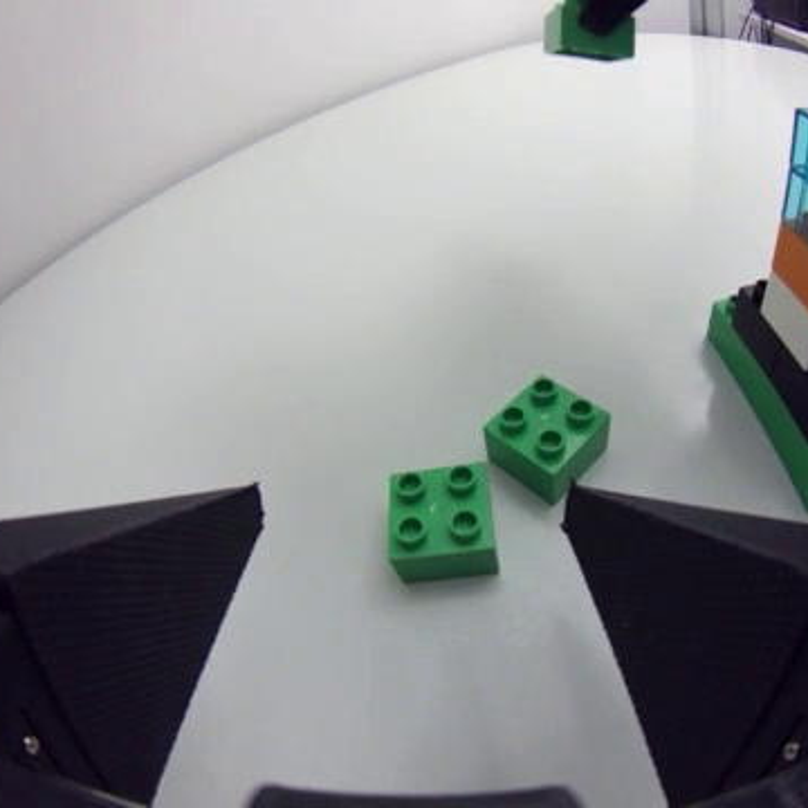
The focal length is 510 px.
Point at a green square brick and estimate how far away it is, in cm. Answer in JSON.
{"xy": [441, 506], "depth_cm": 15.3}
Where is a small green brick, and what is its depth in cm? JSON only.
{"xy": [571, 41], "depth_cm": 16.1}
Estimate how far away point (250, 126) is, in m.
0.589
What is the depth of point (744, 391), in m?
0.172
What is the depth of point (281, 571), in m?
0.166
